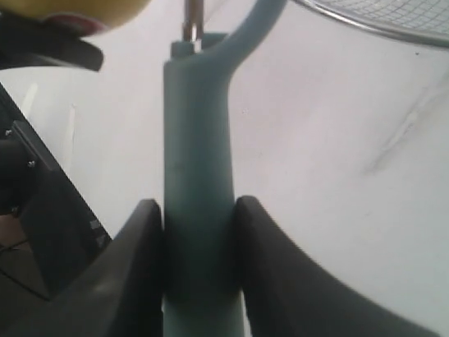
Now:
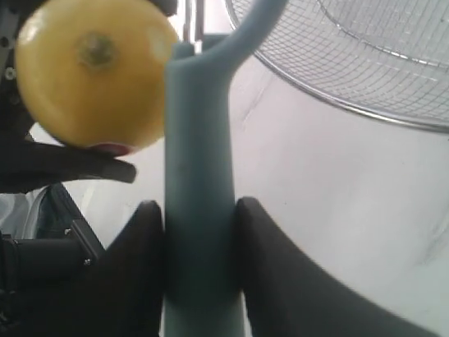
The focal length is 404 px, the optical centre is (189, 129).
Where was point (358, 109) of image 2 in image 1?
[335, 14]
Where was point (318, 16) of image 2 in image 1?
out of view
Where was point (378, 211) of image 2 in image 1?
[337, 123]
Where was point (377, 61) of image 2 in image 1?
out of view
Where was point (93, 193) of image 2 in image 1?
[36, 94]
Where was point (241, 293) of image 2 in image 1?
on the gripper
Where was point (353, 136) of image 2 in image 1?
[322, 46]
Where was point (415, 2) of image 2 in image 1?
out of view
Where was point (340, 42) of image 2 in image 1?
out of view
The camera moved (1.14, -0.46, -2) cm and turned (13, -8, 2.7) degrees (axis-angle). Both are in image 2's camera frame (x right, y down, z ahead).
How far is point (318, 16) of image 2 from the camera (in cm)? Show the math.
Same point in image 1: out of view, so can't triangulate
Depth by eye ≈ 33.1 cm
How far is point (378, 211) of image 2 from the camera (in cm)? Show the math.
Same point in image 1: (337, 123)
Lens distortion: small
With the camera's turn undone = (337, 123) rotated by (-13, 8, -2.7) degrees = (411, 210)
Shift in x = 411 - 378 = 33 px
Pixels from centre = 411 - 189 = 222 px
Depth = (focal length · move right - pixels from centre · move ahead) / shift = (404 · 1.14 - 222 · (-2)) / 33 = (460.56 - (-444)) / 33 = 904.56 / 33 = 27.4 cm
